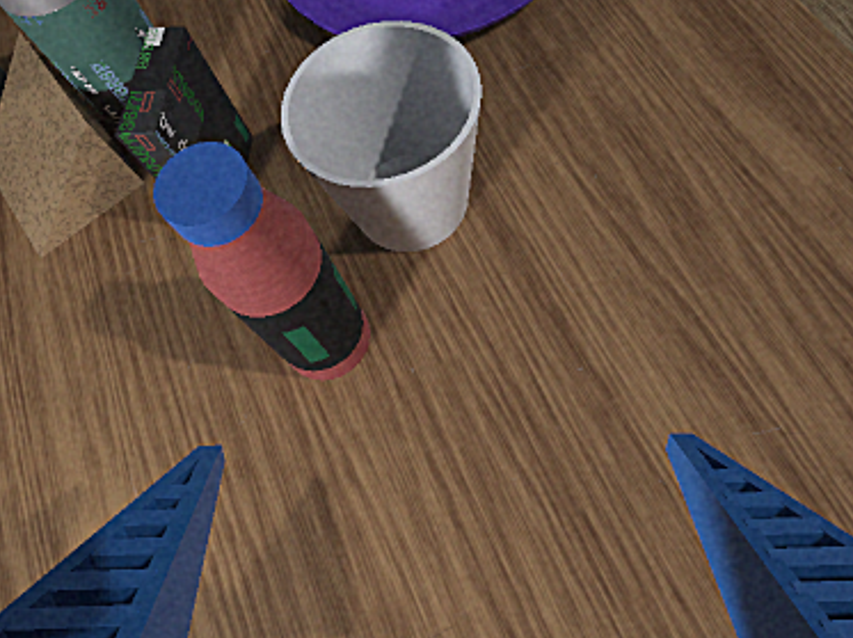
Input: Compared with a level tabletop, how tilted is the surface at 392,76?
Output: Approximately 80°.
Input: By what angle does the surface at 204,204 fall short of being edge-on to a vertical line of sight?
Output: Approximately 90°.
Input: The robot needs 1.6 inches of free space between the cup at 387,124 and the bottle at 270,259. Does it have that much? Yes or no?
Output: No.
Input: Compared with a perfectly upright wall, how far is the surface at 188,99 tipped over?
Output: Approximately 0°.
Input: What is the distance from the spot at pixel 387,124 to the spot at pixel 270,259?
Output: Approximately 5.6 inches.
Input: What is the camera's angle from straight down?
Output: Approximately 23°.
